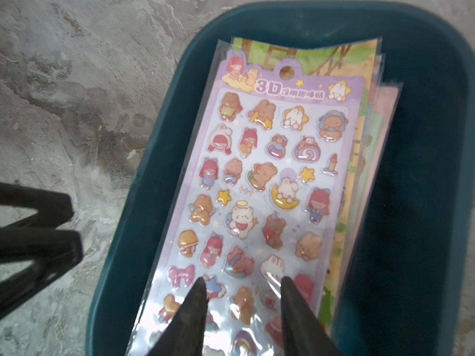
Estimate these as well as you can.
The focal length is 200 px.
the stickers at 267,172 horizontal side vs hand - Right.
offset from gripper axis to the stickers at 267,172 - Right by 1.4 cm and up by 3.3 cm.
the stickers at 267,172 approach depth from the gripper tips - 5.2 cm.
